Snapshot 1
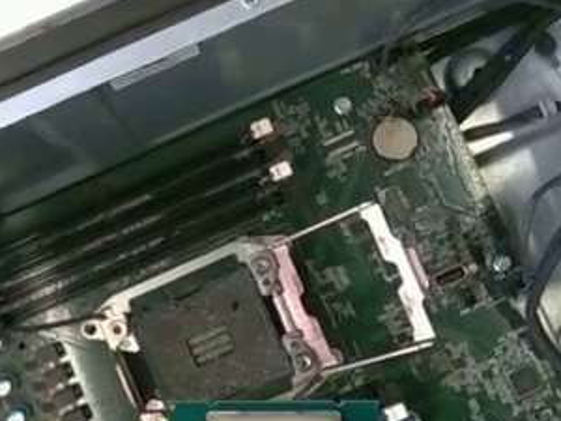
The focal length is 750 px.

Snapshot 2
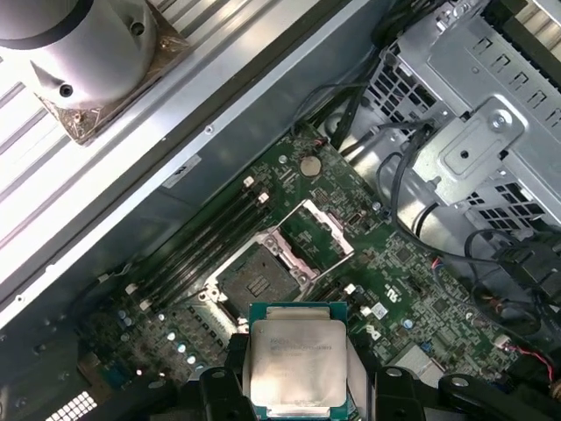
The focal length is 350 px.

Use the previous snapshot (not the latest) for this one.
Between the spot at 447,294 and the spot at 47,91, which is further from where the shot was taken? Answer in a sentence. Of the spot at 47,91 and the spot at 447,294, the more distant from the viewpoint is the spot at 447,294.
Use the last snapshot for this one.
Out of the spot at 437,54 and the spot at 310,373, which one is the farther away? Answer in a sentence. Of the spot at 437,54 and the spot at 310,373, the one with the larger depth is the spot at 437,54.
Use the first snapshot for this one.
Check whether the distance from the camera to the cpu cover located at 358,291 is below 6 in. No
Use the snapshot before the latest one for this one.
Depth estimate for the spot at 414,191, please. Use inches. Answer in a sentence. Judging by eye, the spot at 414,191 is 13.5 in from the camera.
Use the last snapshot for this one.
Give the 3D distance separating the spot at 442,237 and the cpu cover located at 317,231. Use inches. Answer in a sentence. distance from the spot at 442,237 to the cpu cover located at 317,231 is roughly 5.0 in
